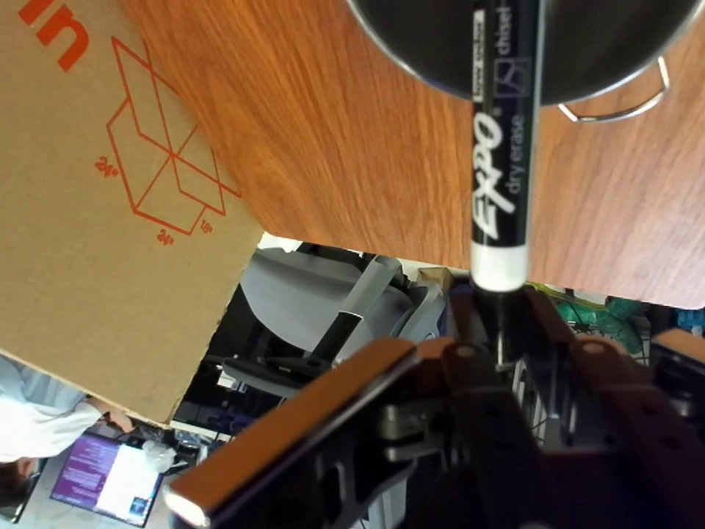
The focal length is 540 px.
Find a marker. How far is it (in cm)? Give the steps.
Pixel: (497, 148)
Edge pixels: (473, 145), (533, 146)
Apparent size = sqrt((533 - 473)^2 + (146 - 145)^2) = 60 px
True size ≈ 1.5 cm
Distance = focal length * true size / apparent size = 540 * 1.5 / 60 = 13.5 cm
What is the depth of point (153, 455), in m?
2.898
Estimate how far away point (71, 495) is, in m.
3.050
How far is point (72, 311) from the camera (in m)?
0.293
